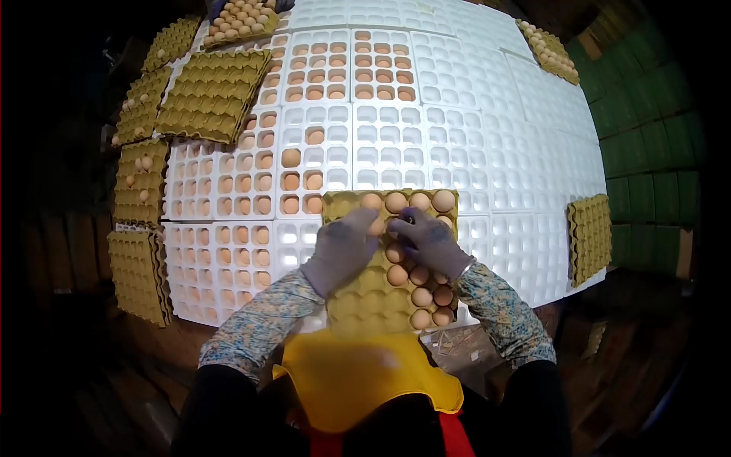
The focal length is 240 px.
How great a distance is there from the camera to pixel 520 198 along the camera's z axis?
0.559 meters

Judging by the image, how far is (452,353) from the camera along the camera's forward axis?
133.4cm

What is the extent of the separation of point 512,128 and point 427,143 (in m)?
0.313

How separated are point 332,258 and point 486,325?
0.277 meters

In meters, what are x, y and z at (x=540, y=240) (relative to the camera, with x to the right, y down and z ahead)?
(0.556, 0.058, 0.555)

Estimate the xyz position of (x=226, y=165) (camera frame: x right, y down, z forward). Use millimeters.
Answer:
(-359, -153, 553)

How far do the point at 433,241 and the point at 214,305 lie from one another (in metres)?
0.588

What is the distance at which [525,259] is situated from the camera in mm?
555

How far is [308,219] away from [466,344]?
146.7cm

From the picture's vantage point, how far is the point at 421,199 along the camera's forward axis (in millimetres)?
455

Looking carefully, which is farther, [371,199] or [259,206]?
[259,206]

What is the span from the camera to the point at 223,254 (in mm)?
555

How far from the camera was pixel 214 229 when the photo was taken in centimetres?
53.5

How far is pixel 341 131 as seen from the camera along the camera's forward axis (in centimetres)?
59.0

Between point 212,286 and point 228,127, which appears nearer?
point 228,127

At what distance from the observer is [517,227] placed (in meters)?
0.555

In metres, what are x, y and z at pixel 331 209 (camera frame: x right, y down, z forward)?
(-0.054, -0.025, 0.469)

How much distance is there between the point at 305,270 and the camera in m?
0.339

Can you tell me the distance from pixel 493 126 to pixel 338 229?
548mm

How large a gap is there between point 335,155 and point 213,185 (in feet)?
1.132
